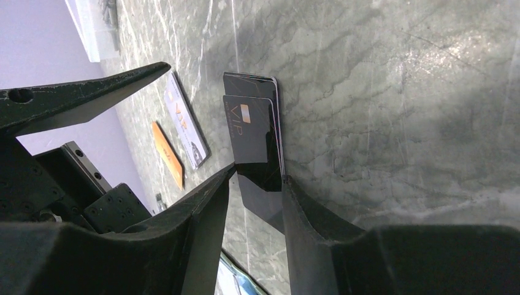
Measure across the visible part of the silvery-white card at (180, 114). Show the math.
Actual span ≈ 8.5 cm
Edge pixels: (167, 84), (201, 162)
Span in pixels = √((201 - 167)² + (162 - 84)²) = 85 px
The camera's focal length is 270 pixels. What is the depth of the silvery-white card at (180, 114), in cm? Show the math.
Distance = focal length · actual span / span in pixels = 270 · 8.5 / 85 = 27.0 cm
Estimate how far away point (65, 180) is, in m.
0.178
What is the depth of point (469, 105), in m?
0.071
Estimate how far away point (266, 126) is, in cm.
14.8
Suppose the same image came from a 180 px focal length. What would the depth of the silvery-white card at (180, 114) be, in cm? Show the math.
Distance = focal length · actual span / span in pixels = 180 · 8.5 / 85 = 18.0 cm
